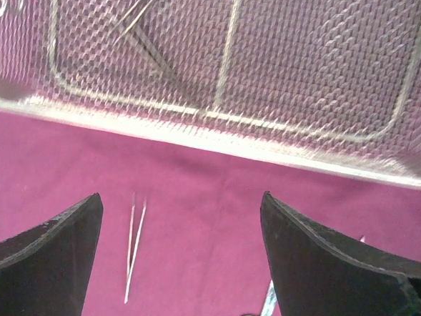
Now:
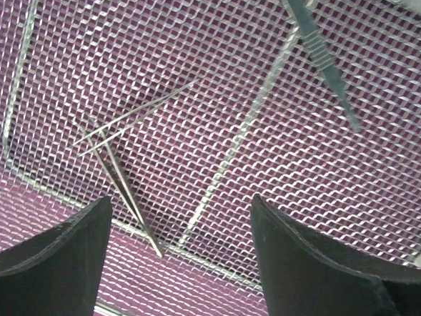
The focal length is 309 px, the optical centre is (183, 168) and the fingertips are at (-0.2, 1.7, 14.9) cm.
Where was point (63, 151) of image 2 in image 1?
[101, 49]
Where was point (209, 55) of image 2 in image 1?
out of view
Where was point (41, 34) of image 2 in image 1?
out of view
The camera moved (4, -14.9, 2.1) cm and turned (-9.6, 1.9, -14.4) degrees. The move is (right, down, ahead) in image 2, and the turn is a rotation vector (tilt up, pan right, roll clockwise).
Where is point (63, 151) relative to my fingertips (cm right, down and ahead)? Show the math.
In image 1: (101, 49)
Lens distortion: small
Corrected for the turn = (101, 49) rotated by (9.6, -1.9, 14.4) degrees = (124, -36)
Shift in y = -36 - 151 = -187 px
Pixels from centre = -36 - 168 = -204 px
Depth = (focal length * move down - pixels from centre * move ahead) / shift = (309 * (-14.9) - (-204) * 2.1) / (-187) = (-4604.1 - (-428.4)) / (-187) = -4175.7 / (-187) = 22.3 cm
Right of the camera = (x - centre x) * depth / focal length = (63 - 183) * 22.3 / 309 = -8.7 cm
Down from the camera = (y - centre y) * depth / focal length = (151 - 168) * 22.3 / 309 = -1.2 cm
Offset = (right, down, depth) - fingertips = (-8.7, -1.2, 22.3) - (-0.2, 1.7, 14.9) = (-8.5, -2.9, 7.4) cm
If I closed now, would that point be between the fingertips? no
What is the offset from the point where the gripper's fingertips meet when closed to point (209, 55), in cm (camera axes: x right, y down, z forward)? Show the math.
In image 1: out of view, so can't triangulate
Depth by eye ~ 19.1 cm
Right of the camera = (x - centre x) * depth / focal length = (209 - 183) * 19.1 / 309 = 1.6 cm
Down from the camera = (y - centre y) * depth / focal length = (55 - 168) * 19.1 / 309 = -7.0 cm
Offset = (right, down, depth) - fingertips = (1.6, -7.0, 19.1) - (-0.2, 1.7, 14.9) = (1.8, -8.7, 4.2) cm
If I closed now, would that point be between the fingertips? no
